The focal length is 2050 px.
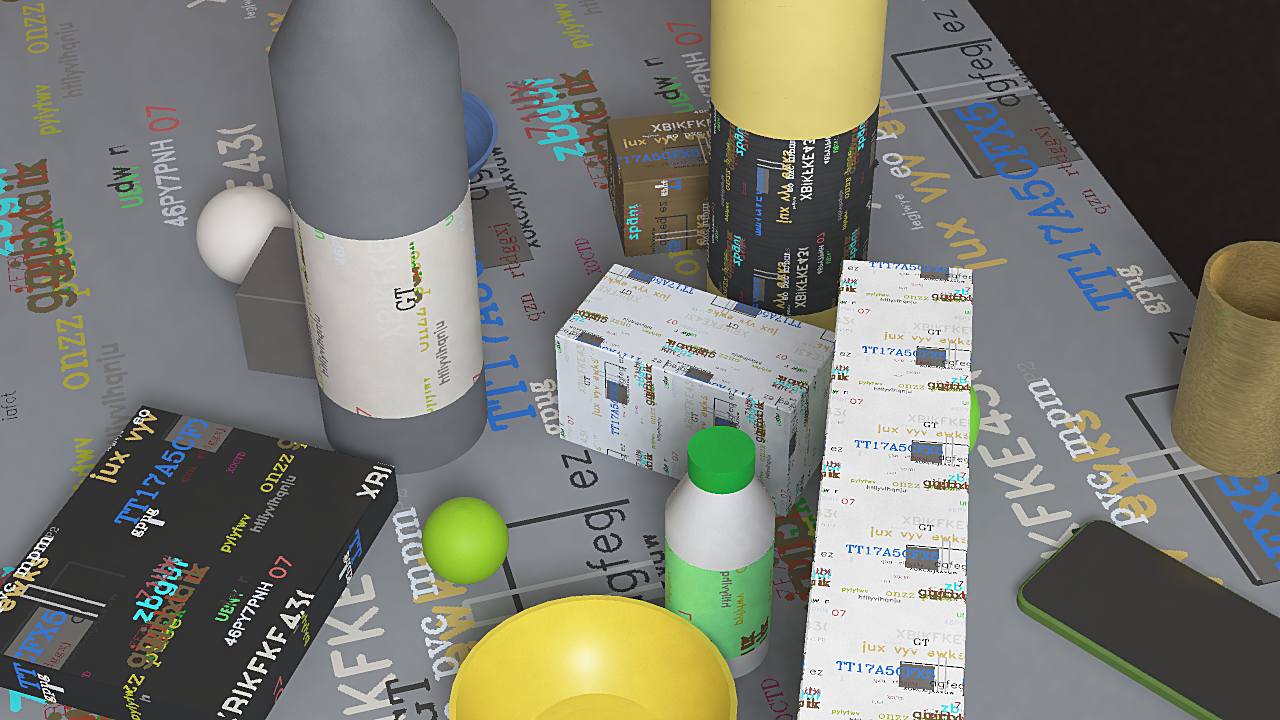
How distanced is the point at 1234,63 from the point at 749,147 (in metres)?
0.641

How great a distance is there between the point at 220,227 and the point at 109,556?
0.234m

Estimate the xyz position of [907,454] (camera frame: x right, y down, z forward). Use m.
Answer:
(0.105, 0.037, 0.807)

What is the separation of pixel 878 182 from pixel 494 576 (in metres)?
0.392

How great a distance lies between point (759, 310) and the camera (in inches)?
41.58

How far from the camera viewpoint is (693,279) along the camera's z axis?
119.2 cm

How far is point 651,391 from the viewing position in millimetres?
1036

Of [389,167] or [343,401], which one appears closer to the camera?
[389,167]

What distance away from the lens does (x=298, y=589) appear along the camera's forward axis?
0.978 meters

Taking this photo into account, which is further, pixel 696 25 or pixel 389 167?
pixel 696 25

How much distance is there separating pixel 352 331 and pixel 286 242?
142 millimetres

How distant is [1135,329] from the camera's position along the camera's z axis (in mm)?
1155

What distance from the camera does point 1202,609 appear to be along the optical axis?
3.236ft

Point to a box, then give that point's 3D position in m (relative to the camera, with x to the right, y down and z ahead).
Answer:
(659, 181), at (0.011, -0.102, 1.175)

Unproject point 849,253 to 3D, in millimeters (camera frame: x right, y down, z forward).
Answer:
(112, -57, 1092)

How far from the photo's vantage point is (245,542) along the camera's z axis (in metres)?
1.002

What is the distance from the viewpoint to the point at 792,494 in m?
1.045

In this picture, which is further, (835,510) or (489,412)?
(489,412)
